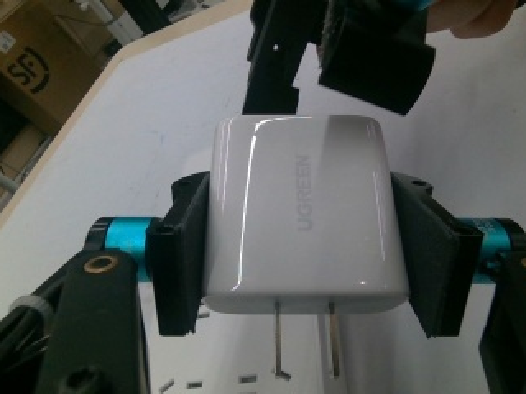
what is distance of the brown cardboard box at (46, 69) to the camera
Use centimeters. 223.6 cm, roughly.
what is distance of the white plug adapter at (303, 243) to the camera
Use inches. Estimated at 2.9 in.
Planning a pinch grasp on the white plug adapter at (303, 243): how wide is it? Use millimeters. My estimate is 41 mm.
